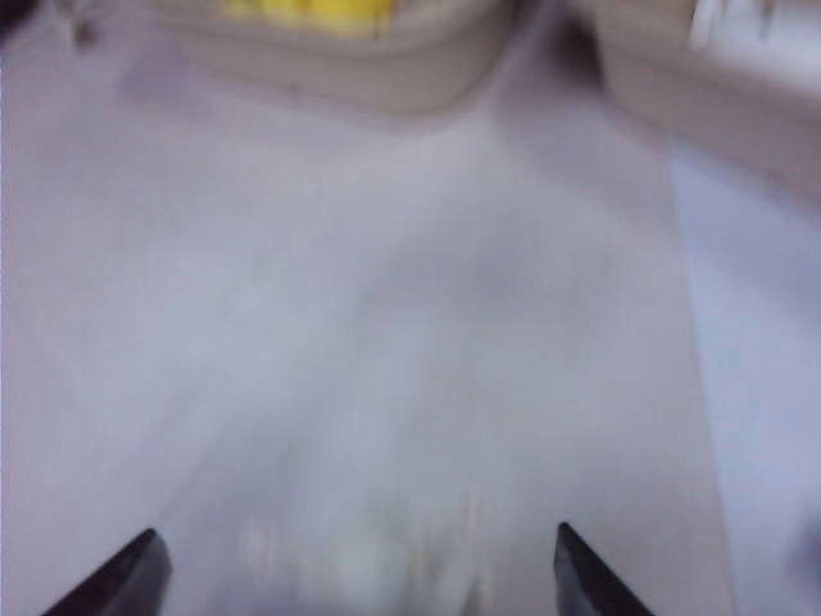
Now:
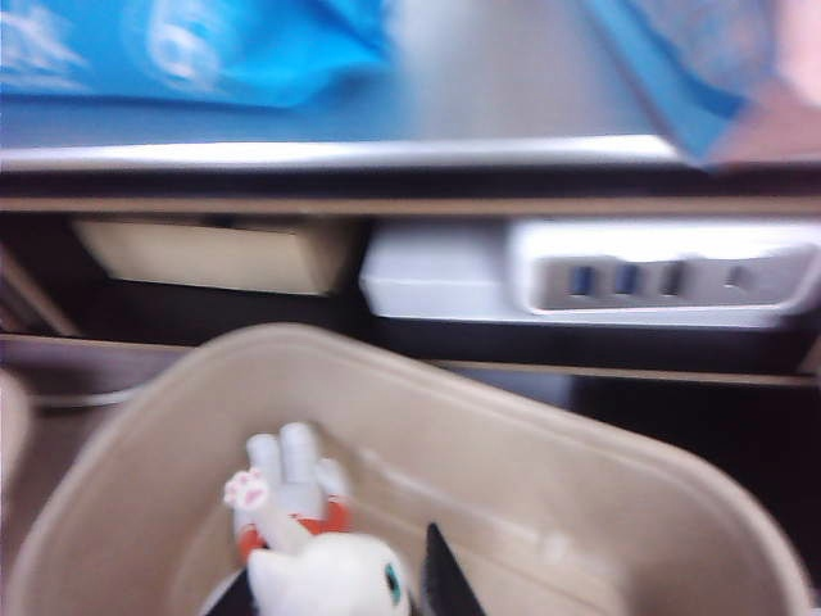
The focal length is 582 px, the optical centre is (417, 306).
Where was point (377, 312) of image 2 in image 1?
out of view
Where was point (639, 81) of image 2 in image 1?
out of view
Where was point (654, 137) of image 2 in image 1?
out of view
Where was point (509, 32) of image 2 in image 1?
out of view
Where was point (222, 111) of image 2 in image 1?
out of view
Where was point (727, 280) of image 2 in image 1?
out of view
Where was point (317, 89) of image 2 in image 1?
out of view
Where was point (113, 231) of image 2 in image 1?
out of view
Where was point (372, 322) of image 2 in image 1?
out of view
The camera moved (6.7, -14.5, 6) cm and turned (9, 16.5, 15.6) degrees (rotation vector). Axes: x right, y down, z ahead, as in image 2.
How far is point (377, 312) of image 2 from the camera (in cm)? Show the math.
Match in image 1: out of view, so can't triangulate
Estimated depth ~ 20.1 cm
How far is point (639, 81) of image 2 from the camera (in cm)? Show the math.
Match in image 1: out of view, so can't triangulate
Estimated depth ~ 13.5 cm
